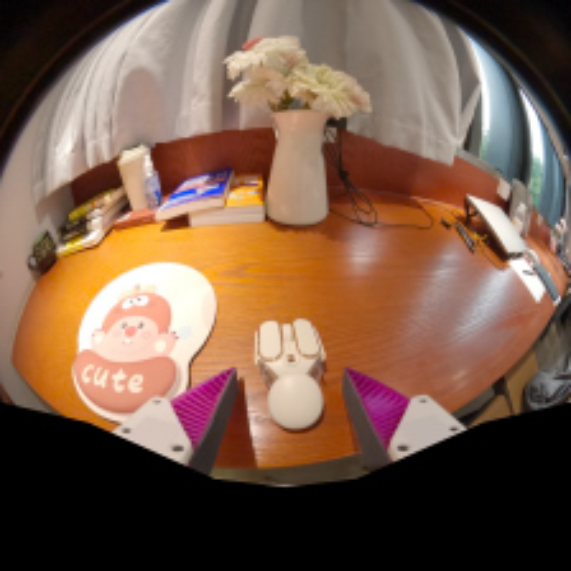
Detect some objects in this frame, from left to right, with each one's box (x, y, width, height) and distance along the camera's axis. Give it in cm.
cartoon mouse pad: [71, 263, 146, 160], 22.4 cm
book: [115, 209, 40, 20], 41.4 cm
beige paper cup: [117, 145, 31, 67], 34.3 cm
clear plastic bottle: [145, 155, 16, 54], 37.8 cm
book: [155, 168, 80, 54], 40.5 cm
book: [189, 173, 76, 54], 41.6 cm
white vase: [265, 110, 64, 114], 37.1 cm
black cable: [324, 127, 109, 102], 46.6 cm

